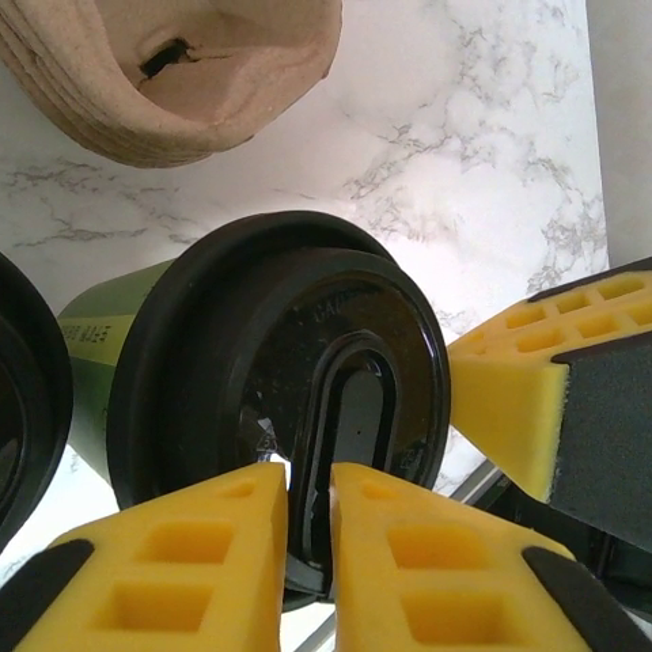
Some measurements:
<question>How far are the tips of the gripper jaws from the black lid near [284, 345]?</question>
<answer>about 2.6cm</answer>
